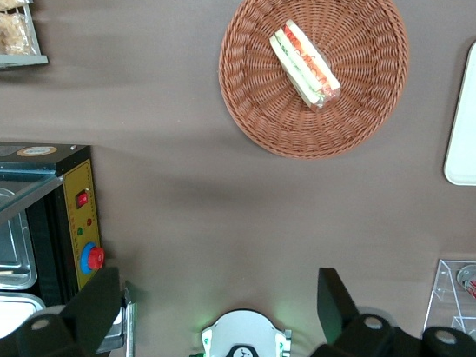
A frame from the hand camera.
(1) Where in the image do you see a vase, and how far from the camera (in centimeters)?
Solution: The camera can't see the vase from here.
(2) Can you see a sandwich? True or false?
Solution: true
